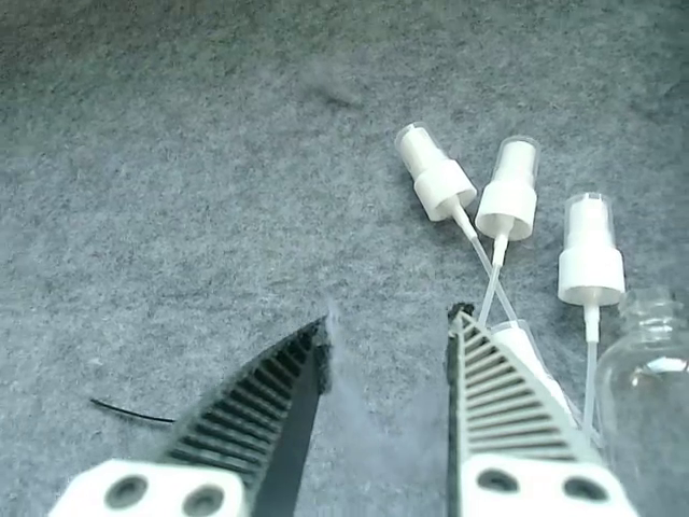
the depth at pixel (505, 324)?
From the viewpoint of this photo, pixel (505, 324) is 183 mm away.
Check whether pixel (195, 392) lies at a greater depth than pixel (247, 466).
Yes.
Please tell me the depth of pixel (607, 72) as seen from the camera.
The photo places pixel (607, 72) at a depth of 228 mm.
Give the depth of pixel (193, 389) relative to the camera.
From the viewpoint of this photo, pixel (193, 389) is 221 mm away.
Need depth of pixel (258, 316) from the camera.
Pixel (258, 316) lies at roughly 226 mm from the camera.
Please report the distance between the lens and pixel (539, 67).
The distance from the camera to pixel (539, 67) is 238 mm.
